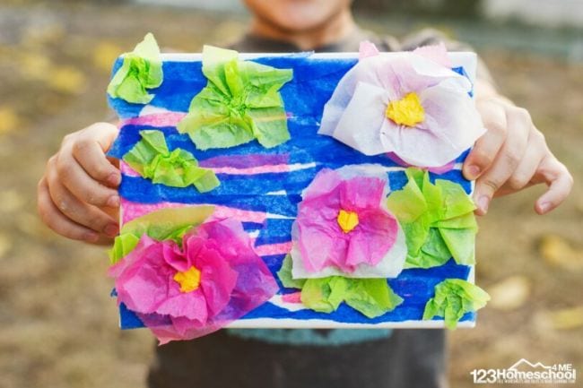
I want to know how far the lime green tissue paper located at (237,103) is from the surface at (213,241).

~10.0 cm

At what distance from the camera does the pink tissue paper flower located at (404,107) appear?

~86.5 cm

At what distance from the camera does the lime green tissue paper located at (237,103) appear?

~87.4 cm

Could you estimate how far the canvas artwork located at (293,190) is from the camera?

~88.7 cm

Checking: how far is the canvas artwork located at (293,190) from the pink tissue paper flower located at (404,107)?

~10.0 cm

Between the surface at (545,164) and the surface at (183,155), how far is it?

~27.6 cm

